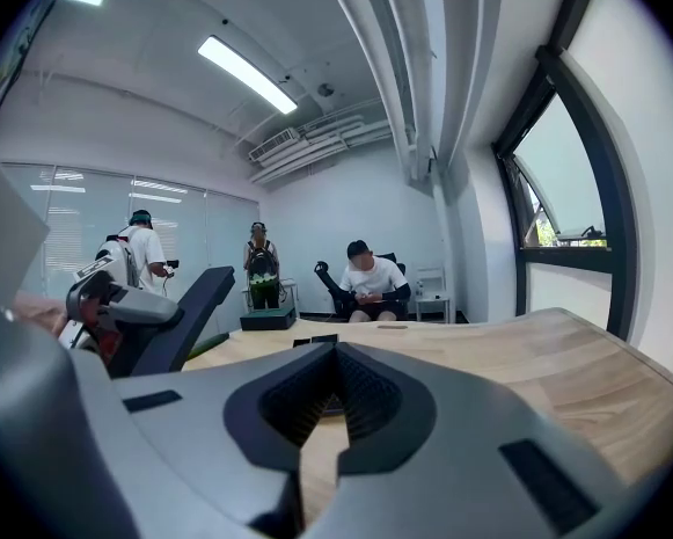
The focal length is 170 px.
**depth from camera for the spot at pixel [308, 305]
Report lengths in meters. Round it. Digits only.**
3.15

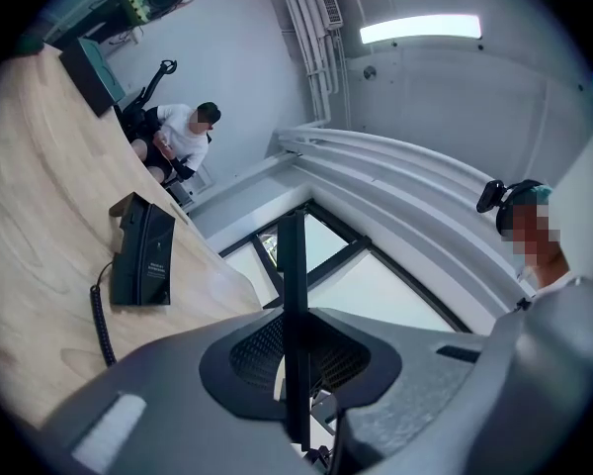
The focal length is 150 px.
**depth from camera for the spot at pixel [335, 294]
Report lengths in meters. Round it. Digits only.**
1.14

